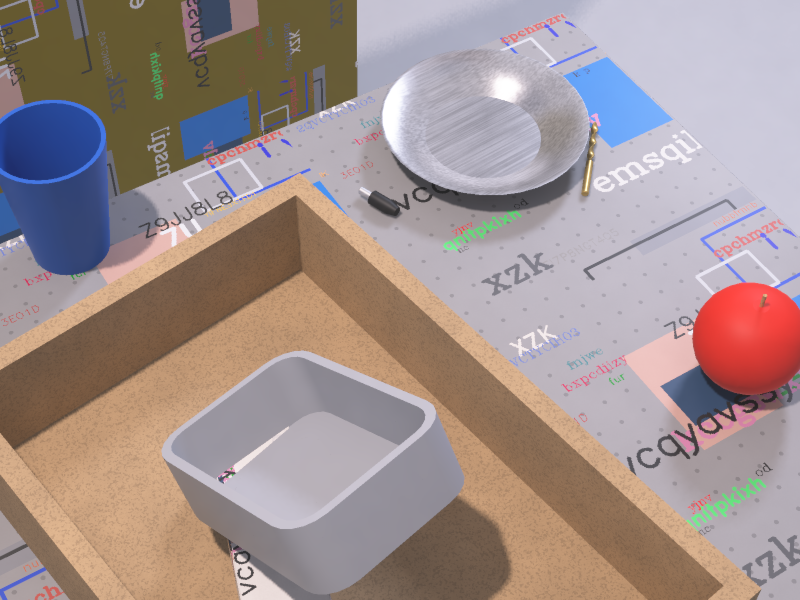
The depth of the cup at (64, 204) is 0.88m.
Relative to the camera, the plate at (484, 121) sits at a depth of 1.03m.
The photo places pixel (499, 532) at a depth of 0.82m.
Looking at pixel (266, 239) and the tray at (316, 468), the camera sits closer to the tray at (316, 468).
The segment joining pixel (266, 239) and the plate at (484, 121) has a length of 0.22m.
The tray at (316, 468) and the cup at (64, 204) are 0.24m apart.
Pixel (398, 449) is at a depth of 0.69m.
The range from the camera to pixel (652, 255) is 0.96m.
